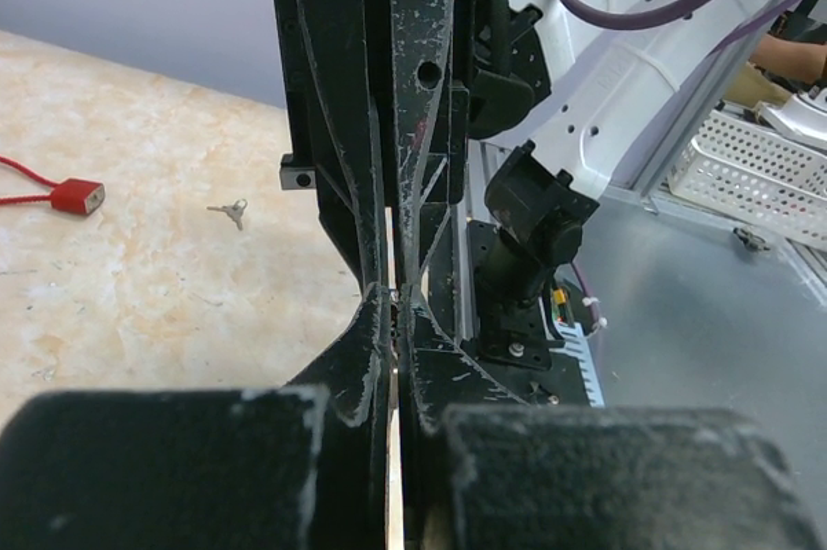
**Under 200 millimeters from my fingertips to the small key? Answer yes or no.**
No

